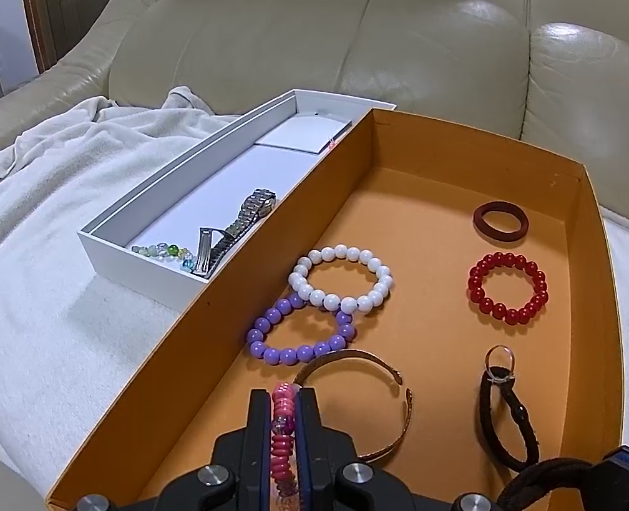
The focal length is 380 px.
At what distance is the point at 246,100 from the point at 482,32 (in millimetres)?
349

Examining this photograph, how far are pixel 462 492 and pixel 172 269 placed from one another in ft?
0.630

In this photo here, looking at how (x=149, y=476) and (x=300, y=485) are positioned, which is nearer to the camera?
(x=300, y=485)

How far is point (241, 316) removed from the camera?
0.670 ft

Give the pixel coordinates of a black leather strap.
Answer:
(506,417)

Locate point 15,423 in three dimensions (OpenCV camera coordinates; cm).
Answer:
(-20.6, 11.1, 18.6)

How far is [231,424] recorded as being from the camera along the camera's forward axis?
0.589 feet

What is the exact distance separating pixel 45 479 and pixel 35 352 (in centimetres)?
9.6

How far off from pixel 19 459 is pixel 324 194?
29.5 centimetres

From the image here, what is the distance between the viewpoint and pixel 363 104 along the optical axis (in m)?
0.438

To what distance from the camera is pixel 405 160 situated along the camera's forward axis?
347 millimetres

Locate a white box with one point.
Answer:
(127,242)

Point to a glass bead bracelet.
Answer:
(165,251)

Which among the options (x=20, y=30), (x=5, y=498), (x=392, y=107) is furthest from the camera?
(x=20, y=30)

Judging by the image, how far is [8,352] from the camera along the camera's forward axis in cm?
22.0

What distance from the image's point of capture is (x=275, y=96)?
0.492m

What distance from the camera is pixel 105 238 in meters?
0.258

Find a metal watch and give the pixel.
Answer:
(239, 229)

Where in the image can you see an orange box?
[608, 323]

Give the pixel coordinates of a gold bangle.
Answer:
[361,413]

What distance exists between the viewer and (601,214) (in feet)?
0.695

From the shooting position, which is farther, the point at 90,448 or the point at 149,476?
the point at 149,476

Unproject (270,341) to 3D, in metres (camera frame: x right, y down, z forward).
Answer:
(-0.025, 0.050, 0.217)
